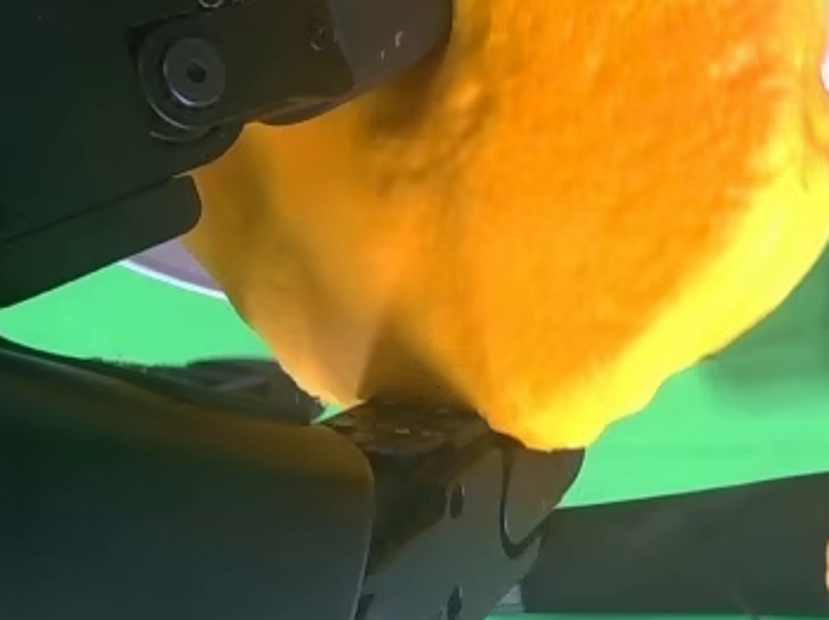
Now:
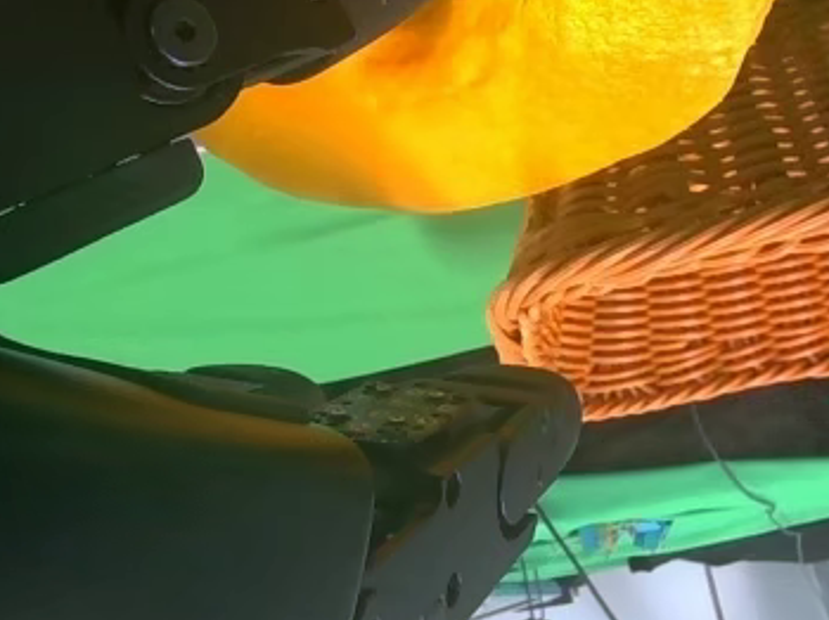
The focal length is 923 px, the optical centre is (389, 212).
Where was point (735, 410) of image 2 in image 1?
out of view
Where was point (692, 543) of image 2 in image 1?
out of view
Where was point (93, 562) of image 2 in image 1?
on the gripper
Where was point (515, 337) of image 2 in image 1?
out of view
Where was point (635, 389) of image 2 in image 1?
out of view
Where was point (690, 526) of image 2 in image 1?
out of view
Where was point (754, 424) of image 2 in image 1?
out of view
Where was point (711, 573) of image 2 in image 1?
out of view
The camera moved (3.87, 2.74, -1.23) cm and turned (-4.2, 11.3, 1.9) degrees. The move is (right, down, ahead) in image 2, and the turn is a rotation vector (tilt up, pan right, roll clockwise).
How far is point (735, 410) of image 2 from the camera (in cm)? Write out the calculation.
Match in image 1: out of view, so can't triangulate
Depth ≈ 81.3 cm
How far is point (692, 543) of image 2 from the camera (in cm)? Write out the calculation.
Match in image 1: out of view, so can't triangulate
Depth ≈ 100.8 cm
